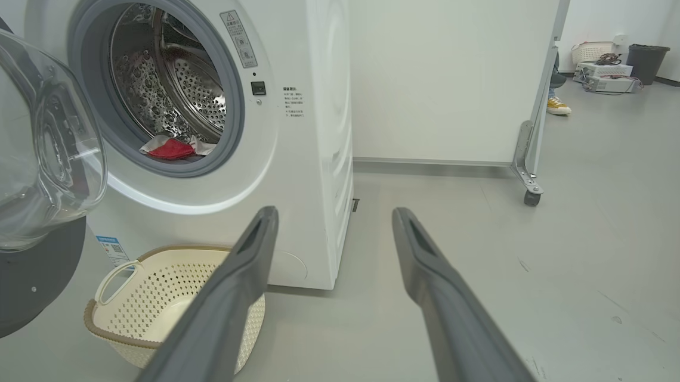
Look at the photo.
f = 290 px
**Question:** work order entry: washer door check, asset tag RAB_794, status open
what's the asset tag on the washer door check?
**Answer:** it's RAB_794

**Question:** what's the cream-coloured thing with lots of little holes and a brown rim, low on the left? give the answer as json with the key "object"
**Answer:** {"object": "laundry basket"}

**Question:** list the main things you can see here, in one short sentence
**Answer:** there's a washing machine, a cream basket, two gripper fingers, a white panel on wheels, a shoe and a dark bin.

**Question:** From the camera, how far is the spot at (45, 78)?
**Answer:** 37.0 cm

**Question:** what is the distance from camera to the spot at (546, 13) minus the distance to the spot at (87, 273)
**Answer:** 13.3 cm

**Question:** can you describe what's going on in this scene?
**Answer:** a white front-loading appliance stands open on a grey floor, with some red and white cloth-like items inside its metal drum. a cream basket with holes sits on the floor in front of it, and two grey gripper fingers reach in from the bottom. behind is a white panel on a wheeled stand, and off to the right part of a person's foot and some stuff by the wall can be seen.

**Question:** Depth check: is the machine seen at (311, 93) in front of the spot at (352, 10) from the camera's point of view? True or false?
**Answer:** True

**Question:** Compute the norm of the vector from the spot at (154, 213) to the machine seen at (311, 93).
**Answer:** 44.3 cm

